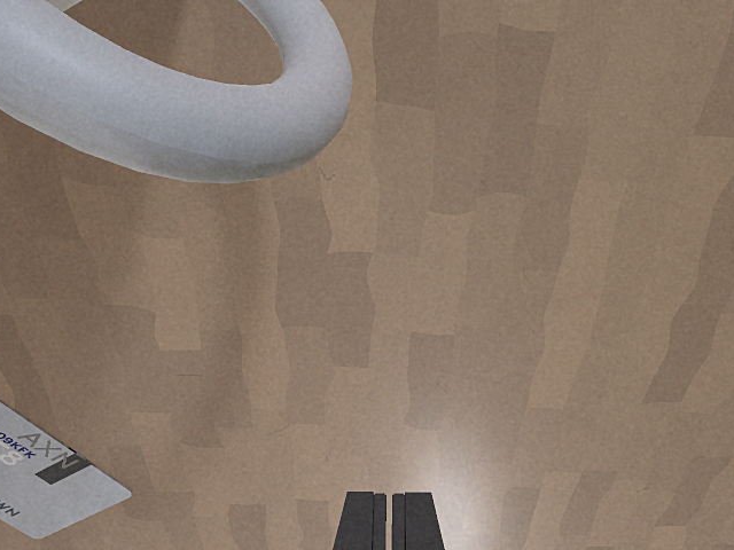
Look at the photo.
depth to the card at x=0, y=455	228 millimetres
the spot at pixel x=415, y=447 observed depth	221 millimetres
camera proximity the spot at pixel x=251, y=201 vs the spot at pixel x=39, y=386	The spot at pixel x=251, y=201
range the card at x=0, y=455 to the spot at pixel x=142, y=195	124 millimetres
